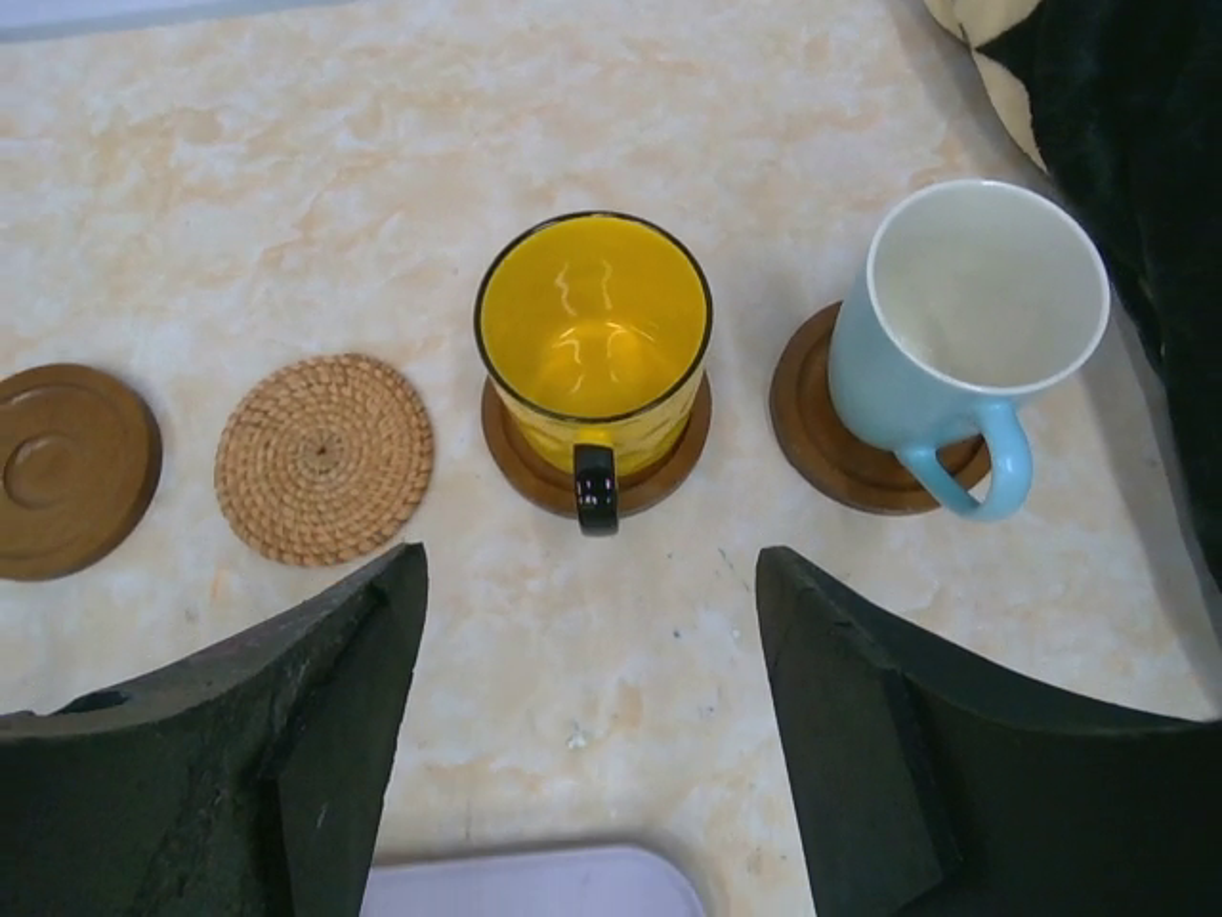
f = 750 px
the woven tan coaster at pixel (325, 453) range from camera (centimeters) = 36
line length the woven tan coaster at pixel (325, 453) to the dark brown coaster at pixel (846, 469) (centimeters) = 25
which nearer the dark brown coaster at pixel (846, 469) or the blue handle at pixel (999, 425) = blue handle
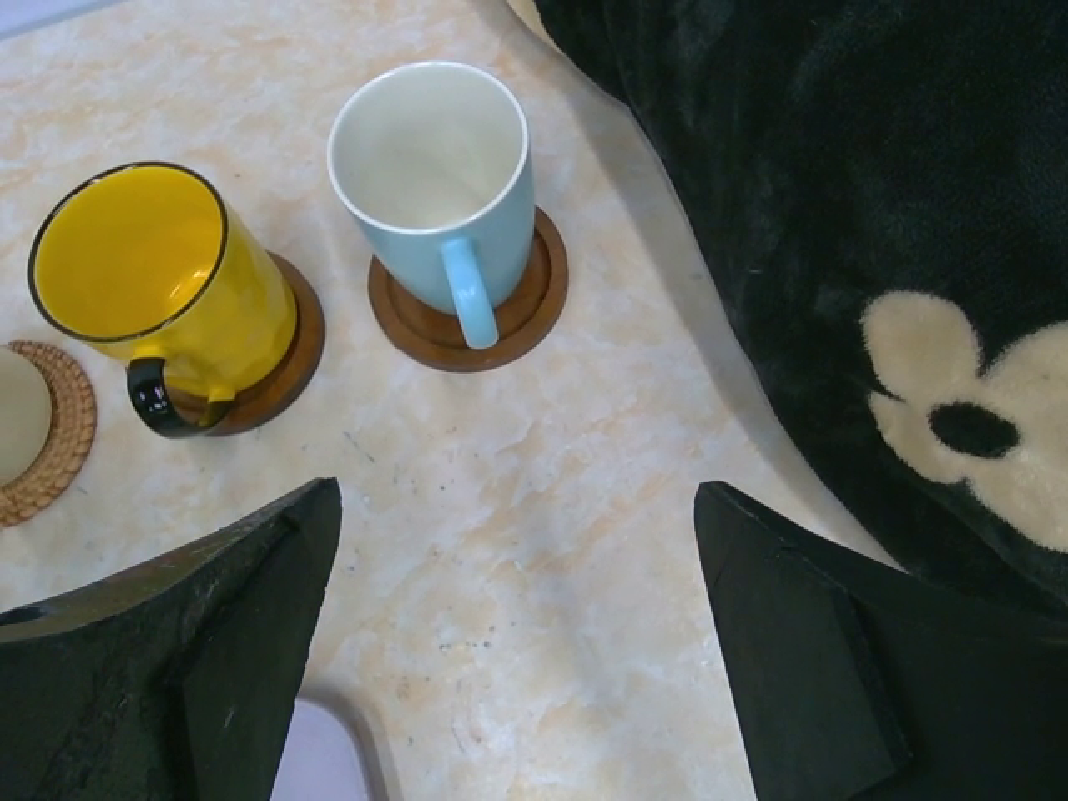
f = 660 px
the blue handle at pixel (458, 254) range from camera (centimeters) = 25
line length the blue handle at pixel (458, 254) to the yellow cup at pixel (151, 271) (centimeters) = 18
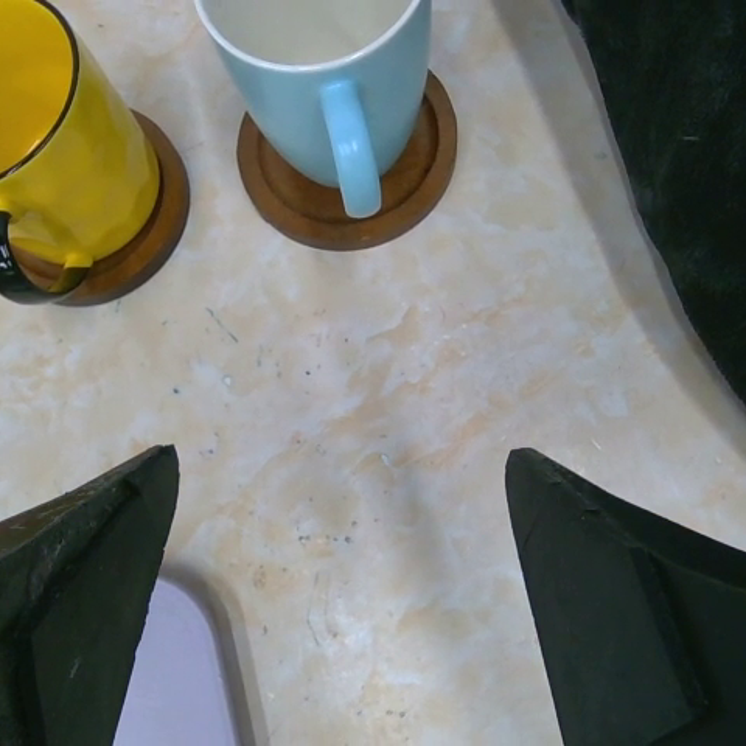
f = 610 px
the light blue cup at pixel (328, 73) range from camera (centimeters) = 19
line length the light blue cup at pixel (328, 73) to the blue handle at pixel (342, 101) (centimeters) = 1
